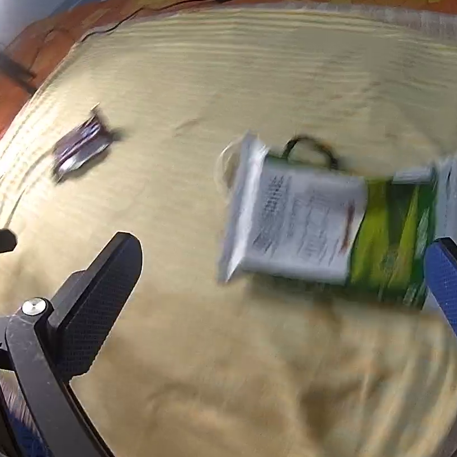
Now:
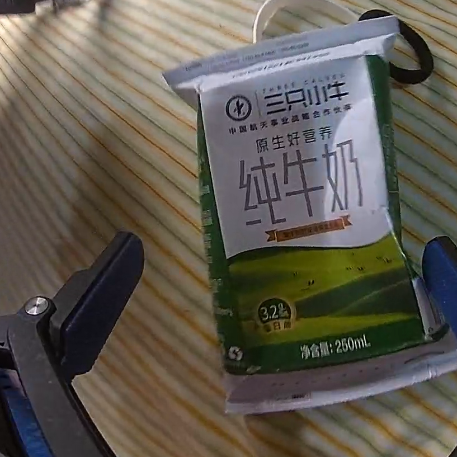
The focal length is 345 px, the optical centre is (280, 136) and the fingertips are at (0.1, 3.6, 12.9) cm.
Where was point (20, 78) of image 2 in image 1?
[47, 232]
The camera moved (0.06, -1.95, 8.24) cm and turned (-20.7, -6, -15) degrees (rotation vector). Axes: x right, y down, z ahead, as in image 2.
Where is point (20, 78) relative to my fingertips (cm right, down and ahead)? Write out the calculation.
In image 1: (47, 232)
Lens distortion: large, but it has little effect on this depth
Corrected for the turn = (47, 232) rotated by (20.7, 6, 15) degrees = (97, 50)
Shift in x = 97 − 20 = 77 px
Pixels from centre = 97 − 280 = -183 px
Depth = (focal length × move right − pixels from centre × move ahead) / shift = (345 × 0.06 − (-183) × 8.24) / 77 = (20.7 − (-1507.92)) / 77 = 1528.62 / 77 = 19.9 cm
Right of the camera ≈ -19.2 cm
Down from the camera ≈ -4.3 cm
From the fingertips = (right, down, depth) − fingertips = (-19.2, -4.3, 19.9) − (0.1, 3.6, 12.9) = (-19.3, -7.9, 7.0) cm
If I closed now, would that point be between the fingertips? no
